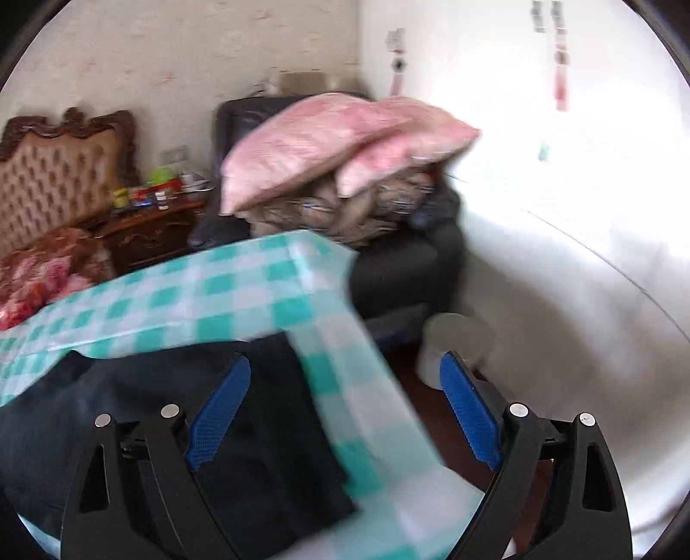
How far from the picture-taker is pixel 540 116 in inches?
18.22

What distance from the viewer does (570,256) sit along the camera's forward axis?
516mm

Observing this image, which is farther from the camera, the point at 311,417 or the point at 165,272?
the point at 165,272

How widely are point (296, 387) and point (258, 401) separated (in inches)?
1.61

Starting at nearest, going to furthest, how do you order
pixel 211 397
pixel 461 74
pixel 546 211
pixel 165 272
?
1. pixel 211 397
2. pixel 165 272
3. pixel 546 211
4. pixel 461 74

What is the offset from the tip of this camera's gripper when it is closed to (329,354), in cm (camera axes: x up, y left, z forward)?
(-4.3, 2.1, 16.8)

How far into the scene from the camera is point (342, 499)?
15.2 cm

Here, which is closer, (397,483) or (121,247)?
(397,483)

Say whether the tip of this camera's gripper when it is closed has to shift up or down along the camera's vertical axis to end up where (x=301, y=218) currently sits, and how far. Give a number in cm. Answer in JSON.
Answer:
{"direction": "up", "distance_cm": 22.4}

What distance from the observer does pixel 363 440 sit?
0.695 ft

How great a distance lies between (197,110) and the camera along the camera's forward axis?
1.03 metres

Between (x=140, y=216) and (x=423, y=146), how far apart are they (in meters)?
1.16

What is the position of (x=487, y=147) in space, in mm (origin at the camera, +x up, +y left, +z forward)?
(445, -452, 686)

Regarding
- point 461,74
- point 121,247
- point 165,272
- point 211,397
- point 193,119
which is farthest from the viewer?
point 193,119

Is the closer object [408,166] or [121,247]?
[408,166]

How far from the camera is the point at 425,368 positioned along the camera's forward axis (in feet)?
2.94

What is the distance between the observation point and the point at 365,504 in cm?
16.2

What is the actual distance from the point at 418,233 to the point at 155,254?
110.0 centimetres

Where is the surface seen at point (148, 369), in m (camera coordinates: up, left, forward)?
(-0.100, 0.234, 0.238)

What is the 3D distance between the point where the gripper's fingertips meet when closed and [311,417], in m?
0.13

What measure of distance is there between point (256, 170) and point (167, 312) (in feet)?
1.44

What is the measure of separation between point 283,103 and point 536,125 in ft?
3.24

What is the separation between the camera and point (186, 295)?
0.39 m

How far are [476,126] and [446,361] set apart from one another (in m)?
0.90

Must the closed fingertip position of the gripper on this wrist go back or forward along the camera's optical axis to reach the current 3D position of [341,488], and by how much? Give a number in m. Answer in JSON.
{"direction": "forward", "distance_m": 0.031}

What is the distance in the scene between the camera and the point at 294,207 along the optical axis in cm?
72.4

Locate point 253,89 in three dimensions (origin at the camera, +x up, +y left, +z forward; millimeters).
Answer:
(1064, 509, 1089)
